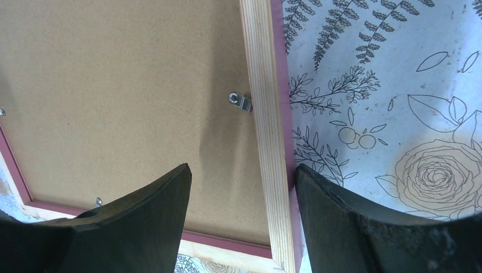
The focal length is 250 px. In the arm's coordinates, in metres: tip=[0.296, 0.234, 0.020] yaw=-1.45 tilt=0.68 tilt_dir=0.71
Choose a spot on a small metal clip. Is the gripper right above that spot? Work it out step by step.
Small metal clip: pixel (238, 99)
Spot straight below the gripper: (250, 161)
Offset right in the image ≈ -0.007 m
Offset up in the image ≈ 0.039 m
Image right, in the arm's axes = (cos(yaw), sin(yaw)) = (cos(-1.45), sin(-1.45)) = (0.121, -0.993)
Image up, in the arm's axes = (-sin(yaw), cos(yaw)) = (0.993, 0.121)
Move = offset right × image right + offset up × image up = -0.007 × (0.121, -0.993) + 0.039 × (0.993, 0.121) = (0.038, 0.012) m
New position = tip + move = (0.296, 0.234) + (0.038, 0.012) = (0.334, 0.246) m
Length of the move = √(0.038² + 0.012²) = 0.040 m
Lined up (within 0.02 m)? 0.040 ≥ 0.02, so no
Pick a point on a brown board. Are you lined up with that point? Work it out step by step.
Brown board: pixel (123, 69)
Spot straight below the gripper: (250, 161)
Offset right in the image ≈ -0.098 m
Offset up in the image ≈ 0.057 m
Image right, in the arm's axes = (cos(yaw), sin(yaw)) = (cos(-1.45), sin(-1.45)) = (0.121, -0.993)
Image up, in the arm's axes = (-sin(yaw), cos(yaw)) = (0.993, 0.121)
Move = offset right × image right + offset up × image up = -0.098 × (0.121, -0.993) + 0.057 × (0.993, 0.121) = (0.045, 0.104) m
New position = tip + move = (0.296, 0.234) + (0.045, 0.104) = (0.341, 0.338) m
Length of the move = √(0.045² + 0.104²) = 0.113 m
Lined up (within 0.02 m)? 0.113 ≥ 0.02, so no
